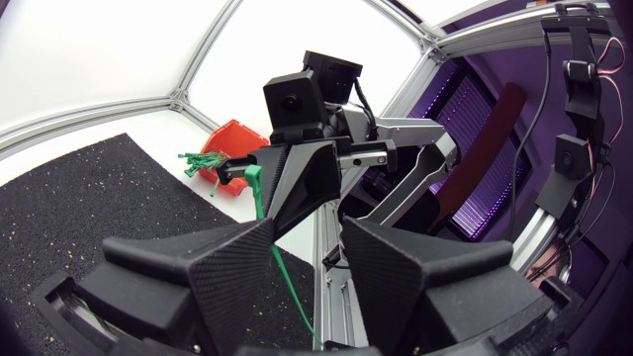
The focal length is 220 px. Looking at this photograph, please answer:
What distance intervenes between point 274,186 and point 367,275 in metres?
0.090

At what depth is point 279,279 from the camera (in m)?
0.402

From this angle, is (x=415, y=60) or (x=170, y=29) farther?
(x=415, y=60)

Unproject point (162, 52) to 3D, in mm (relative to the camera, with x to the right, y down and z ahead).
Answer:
(-461, -346, 545)

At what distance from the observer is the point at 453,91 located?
2184mm

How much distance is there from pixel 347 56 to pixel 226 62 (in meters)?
0.444

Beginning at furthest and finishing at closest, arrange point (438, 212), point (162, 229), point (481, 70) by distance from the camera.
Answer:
1. point (481, 70)
2. point (438, 212)
3. point (162, 229)

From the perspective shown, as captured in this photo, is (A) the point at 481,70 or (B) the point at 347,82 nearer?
(B) the point at 347,82

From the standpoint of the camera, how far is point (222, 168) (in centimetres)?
20.4

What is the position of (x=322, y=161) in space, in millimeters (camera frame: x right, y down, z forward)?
(12, 0, 167)

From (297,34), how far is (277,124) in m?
0.648

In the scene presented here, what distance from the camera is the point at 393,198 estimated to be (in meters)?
0.445

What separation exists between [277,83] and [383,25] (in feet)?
2.353

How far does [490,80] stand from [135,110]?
3.137 m

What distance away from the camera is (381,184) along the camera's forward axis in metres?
1.898

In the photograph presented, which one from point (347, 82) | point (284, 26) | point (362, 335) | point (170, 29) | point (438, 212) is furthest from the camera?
point (438, 212)

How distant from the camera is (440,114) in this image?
2.290 meters

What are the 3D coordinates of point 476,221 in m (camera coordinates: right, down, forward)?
(2.638, 0.931, 2.690)

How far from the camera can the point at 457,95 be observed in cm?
224.3

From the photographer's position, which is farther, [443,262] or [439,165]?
[439,165]

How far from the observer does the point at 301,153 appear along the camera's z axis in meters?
0.159

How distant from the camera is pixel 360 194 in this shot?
1.614 metres

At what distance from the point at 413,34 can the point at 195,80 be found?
852 mm
